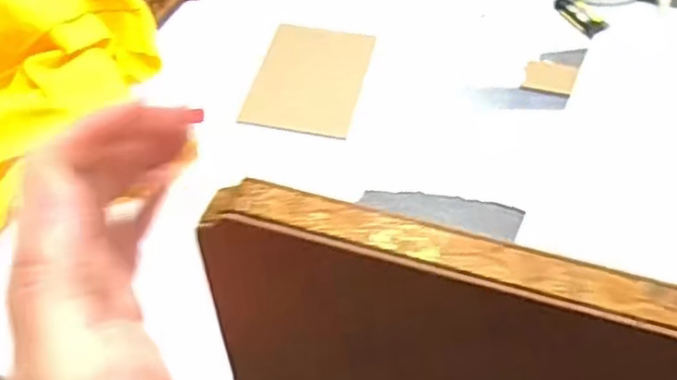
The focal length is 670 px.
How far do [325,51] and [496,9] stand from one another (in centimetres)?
17.6

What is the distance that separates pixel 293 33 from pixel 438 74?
0.138 metres

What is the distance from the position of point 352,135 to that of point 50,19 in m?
0.265

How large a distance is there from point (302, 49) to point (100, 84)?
17.6 cm

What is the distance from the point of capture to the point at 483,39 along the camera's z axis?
62.6 centimetres

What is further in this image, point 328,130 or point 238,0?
point 238,0

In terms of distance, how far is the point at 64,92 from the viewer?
53.9 centimetres

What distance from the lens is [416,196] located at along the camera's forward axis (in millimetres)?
515

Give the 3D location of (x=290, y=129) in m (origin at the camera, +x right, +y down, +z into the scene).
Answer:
(-0.040, -0.050, 0.556)

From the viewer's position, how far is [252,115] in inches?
22.13

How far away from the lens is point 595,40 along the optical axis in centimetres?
60.1

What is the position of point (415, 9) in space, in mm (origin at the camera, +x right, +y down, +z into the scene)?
(75, -176, 657)

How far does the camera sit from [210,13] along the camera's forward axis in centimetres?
65.5

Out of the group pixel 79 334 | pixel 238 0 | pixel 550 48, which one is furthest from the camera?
pixel 238 0

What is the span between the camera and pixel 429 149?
0.548 m

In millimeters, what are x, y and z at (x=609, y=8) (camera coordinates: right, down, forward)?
(255, -171, 633)

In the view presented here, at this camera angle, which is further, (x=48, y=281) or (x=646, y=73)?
(x=646, y=73)

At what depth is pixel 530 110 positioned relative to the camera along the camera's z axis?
568 mm

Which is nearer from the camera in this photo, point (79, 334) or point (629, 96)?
point (79, 334)

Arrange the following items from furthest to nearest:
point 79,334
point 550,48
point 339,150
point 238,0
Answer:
point 238,0 → point 550,48 → point 339,150 → point 79,334

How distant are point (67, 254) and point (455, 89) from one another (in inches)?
17.65

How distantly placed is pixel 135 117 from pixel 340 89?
0.358m

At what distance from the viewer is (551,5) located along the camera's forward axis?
0.643 m
